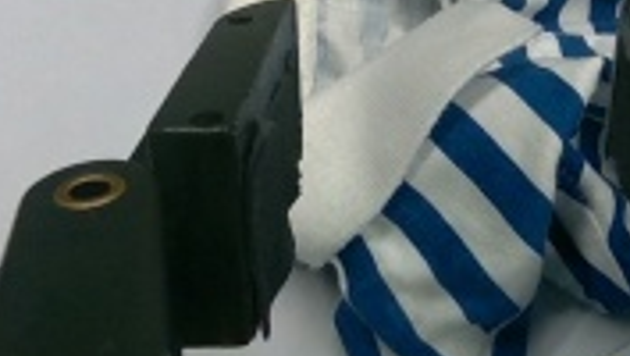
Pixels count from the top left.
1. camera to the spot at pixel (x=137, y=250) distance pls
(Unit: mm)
68 mm
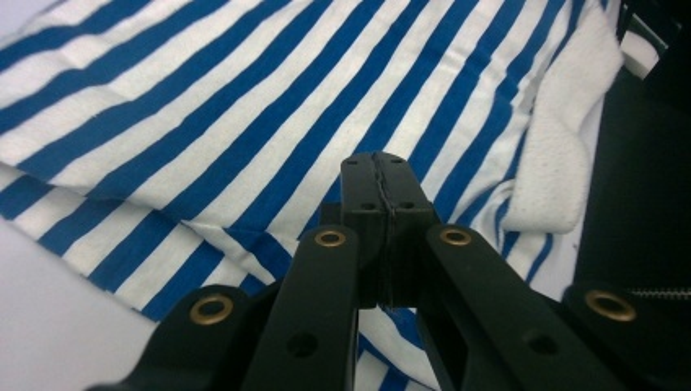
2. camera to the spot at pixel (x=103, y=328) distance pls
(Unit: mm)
108 mm
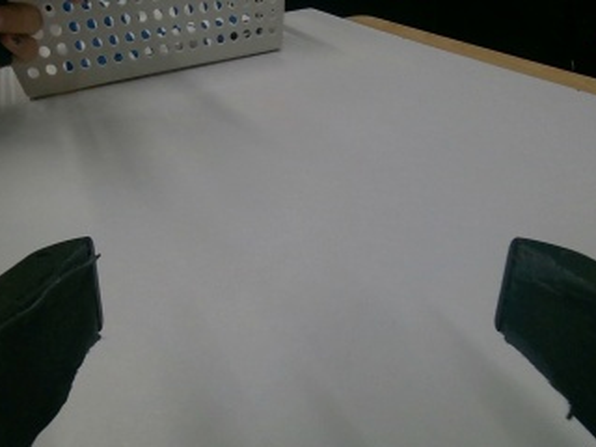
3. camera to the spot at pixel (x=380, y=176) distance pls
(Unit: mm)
249 mm
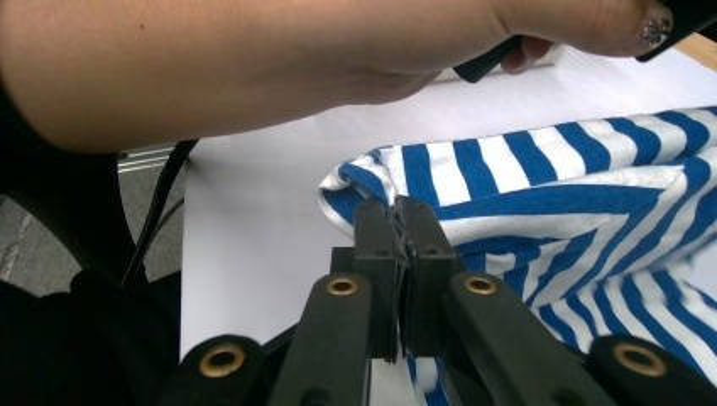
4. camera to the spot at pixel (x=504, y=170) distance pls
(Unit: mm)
150 mm
